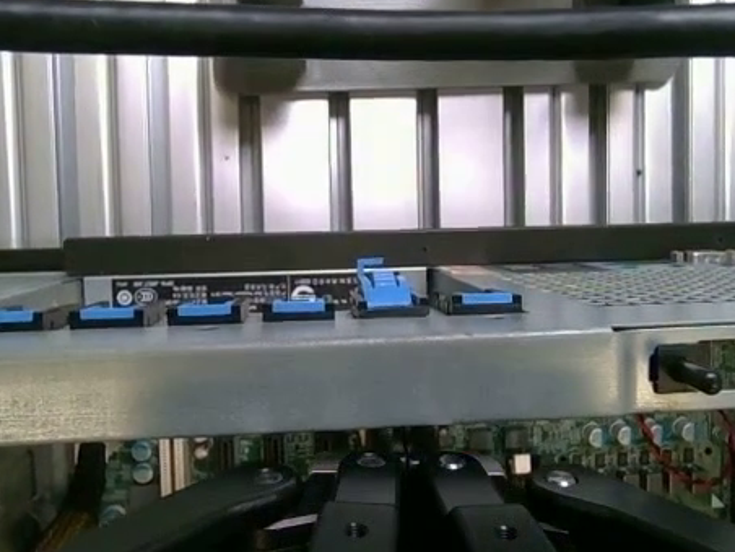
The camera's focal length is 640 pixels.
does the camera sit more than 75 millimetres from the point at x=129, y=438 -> Yes.
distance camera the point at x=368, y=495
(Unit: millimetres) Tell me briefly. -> The camera sees the point at x=368, y=495 at a depth of 106 millimetres.
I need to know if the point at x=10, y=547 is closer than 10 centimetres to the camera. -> No.
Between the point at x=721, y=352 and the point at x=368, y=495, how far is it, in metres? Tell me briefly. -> The point at x=721, y=352 lies at a distance from the point at x=368, y=495 of about 0.073 metres.
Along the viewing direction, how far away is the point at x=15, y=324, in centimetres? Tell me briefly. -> Seen from the camera, the point at x=15, y=324 lies at a depth of 12.8 centimetres.
